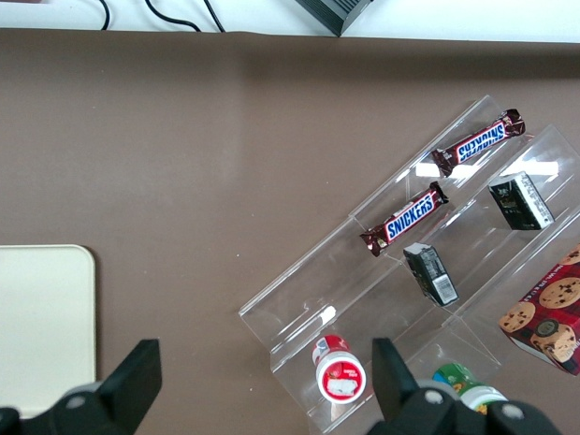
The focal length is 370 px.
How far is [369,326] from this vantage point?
0.59 m

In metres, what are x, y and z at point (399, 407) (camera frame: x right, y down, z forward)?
(0.032, 0.055, 0.108)

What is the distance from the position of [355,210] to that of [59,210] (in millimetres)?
466

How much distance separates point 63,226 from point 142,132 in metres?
0.19

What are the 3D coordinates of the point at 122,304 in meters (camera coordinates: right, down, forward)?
(-0.264, 0.137, 0.590)

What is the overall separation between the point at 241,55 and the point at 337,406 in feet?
1.74

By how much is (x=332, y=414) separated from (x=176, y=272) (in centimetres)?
30.8

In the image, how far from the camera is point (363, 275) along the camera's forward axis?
0.59 m

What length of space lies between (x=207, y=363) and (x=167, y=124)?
0.39 m

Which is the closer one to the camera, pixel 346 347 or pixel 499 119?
pixel 346 347

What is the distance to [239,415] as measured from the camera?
59.5 centimetres

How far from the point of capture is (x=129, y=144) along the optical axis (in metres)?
0.59

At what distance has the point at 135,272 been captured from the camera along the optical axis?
0.59 meters

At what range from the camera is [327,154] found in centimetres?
60.0

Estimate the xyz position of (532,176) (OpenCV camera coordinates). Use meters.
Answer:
(0.370, -0.063, 0.567)

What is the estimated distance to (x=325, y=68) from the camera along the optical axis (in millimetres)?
602

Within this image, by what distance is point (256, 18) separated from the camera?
595 millimetres

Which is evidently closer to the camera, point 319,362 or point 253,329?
point 319,362

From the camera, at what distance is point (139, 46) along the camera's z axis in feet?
1.95

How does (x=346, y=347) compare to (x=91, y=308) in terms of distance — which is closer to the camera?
(x=346, y=347)

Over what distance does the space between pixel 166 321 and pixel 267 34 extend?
488mm
